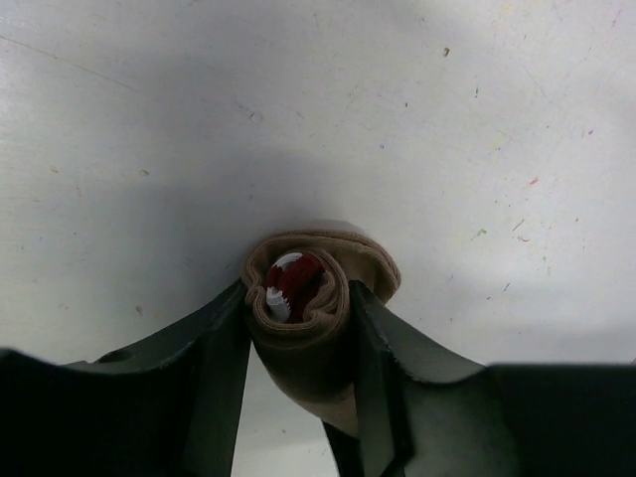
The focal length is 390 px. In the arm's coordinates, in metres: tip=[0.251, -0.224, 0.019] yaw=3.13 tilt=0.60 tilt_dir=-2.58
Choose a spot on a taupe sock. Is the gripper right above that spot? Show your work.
Taupe sock: at (308, 357)
Where the gripper would land: (301, 287)
Offset right in the picture: about -0.013 m
Offset up in the picture: about -0.003 m
Picture right, in the arm's axes = (cos(yaw), sin(yaw)) = (cos(3.13), sin(3.13)) = (-1.000, 0.012)
Picture up, in the arm's axes = (-sin(yaw), cos(yaw)) = (-0.012, -1.000)
Move = offset right * picture right + offset up * picture up = -0.013 * (-1.000, 0.012) + (-0.003) * (-0.012, -1.000) = (0.013, 0.003) m
Goal = tip + move = (0.251, -0.224) + (0.013, 0.003) = (0.264, -0.221) m
Distance to move = sqrt(0.013^2 + 0.003^2) = 0.013 m
Lined up (within 0.02 m)? 0.013 < 0.02, so yes
